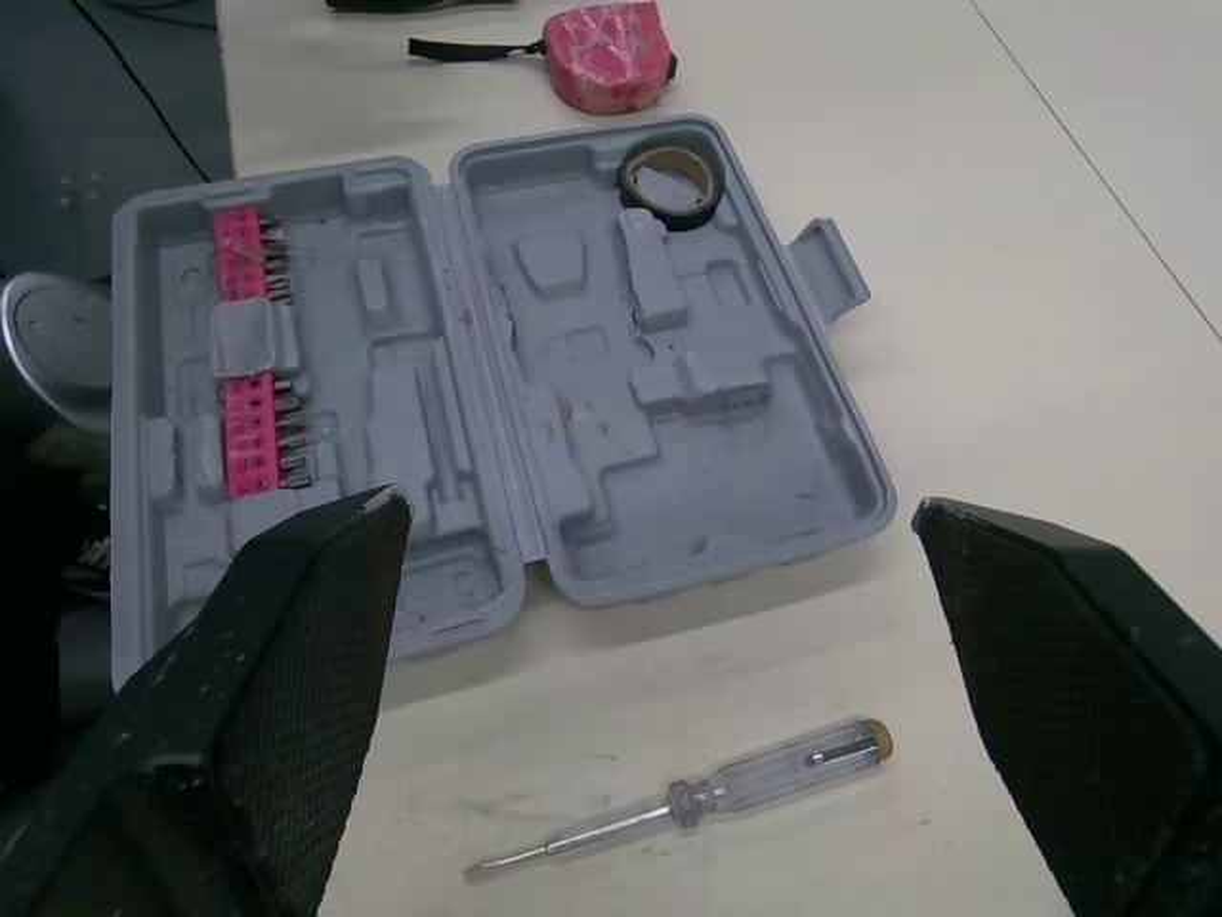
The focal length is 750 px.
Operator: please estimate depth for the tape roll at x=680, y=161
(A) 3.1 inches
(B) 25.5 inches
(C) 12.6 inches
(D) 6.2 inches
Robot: C
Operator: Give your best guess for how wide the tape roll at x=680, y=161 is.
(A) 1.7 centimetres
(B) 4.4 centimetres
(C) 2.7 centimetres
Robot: B
